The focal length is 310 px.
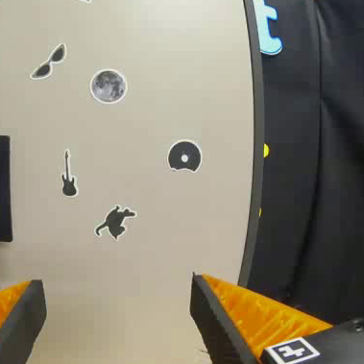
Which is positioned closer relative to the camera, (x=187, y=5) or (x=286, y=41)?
(x=187, y=5)

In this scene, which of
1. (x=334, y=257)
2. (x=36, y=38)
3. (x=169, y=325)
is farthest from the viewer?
(x=334, y=257)

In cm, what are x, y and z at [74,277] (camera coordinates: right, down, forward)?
(-12.7, 13.9, 35.9)

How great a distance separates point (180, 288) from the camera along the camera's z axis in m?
0.401

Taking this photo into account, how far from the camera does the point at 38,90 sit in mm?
326

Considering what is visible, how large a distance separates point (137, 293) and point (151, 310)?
39mm

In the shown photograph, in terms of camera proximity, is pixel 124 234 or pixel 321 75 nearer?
pixel 124 234

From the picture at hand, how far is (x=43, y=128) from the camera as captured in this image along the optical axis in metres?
0.333

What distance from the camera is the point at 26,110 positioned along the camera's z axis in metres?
0.325

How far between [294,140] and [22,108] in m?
1.209

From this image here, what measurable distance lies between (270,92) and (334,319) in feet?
3.775

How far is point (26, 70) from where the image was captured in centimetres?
31.8

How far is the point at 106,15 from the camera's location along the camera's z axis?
0.330 m

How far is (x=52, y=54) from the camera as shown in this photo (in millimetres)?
323

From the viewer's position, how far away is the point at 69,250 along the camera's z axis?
354 mm

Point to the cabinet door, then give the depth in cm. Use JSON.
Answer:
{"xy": [158, 250], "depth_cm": 38.6}

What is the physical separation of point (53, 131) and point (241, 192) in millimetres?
251

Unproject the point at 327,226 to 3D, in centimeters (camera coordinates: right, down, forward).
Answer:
(62.8, 22.6, 123.5)
